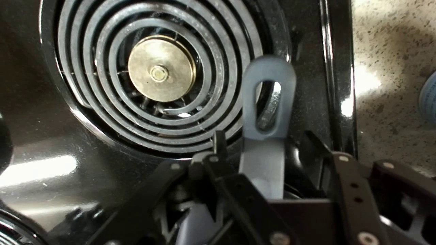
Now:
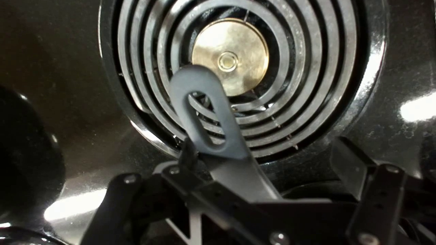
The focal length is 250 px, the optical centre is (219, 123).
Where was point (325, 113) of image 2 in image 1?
[239, 122]
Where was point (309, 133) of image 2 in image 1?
[227, 137]
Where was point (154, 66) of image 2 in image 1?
[93, 69]
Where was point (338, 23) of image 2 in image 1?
[250, 53]
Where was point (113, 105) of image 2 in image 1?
[56, 97]
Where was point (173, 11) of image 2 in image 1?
[110, 24]
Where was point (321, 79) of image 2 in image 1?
[236, 96]
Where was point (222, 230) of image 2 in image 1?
on the gripper
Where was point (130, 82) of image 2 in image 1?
[72, 80]
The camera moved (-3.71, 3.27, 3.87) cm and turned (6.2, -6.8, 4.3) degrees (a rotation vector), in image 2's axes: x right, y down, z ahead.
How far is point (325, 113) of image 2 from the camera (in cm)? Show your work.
Same point in image 1: (239, 122)
Lens distortion: small
With the camera's turn undone = (239, 122) rotated by (-6.2, 6.8, -4.3) degrees = (270, 147)
Shift in x = 270 − 325 = -55 px
Pixels from centre = 270 − 219 = 51 px
Depth = (focal length × move right − pixels from centre × move ahead) ÷ shift = (250 × (-3.71) − 51 × 3.87) ÷ (-55) = (-927.5 − 197.37) ÷ (-55) = -1124.87 ÷ (-55) = 20.5 cm
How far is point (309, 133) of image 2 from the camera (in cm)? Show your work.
Same point in image 1: (227, 137)
Lens distortion: small
With the camera's turn undone = (227, 137) rotated by (-6.2, 6.8, -4.3) degrees = (259, 163)
Shift in x = 259 − 309 = -50 px
Pixels from centre = 259 − 219 = 40 px
Depth = (focal length × move right − pixels from centre × move ahead) ÷ shift = (250 × (-3.71) − 40 × 3.87) ÷ (-50) = (-927.5 − 154.8) ÷ (-50) = -1082.3 ÷ (-50) = 21.6 cm
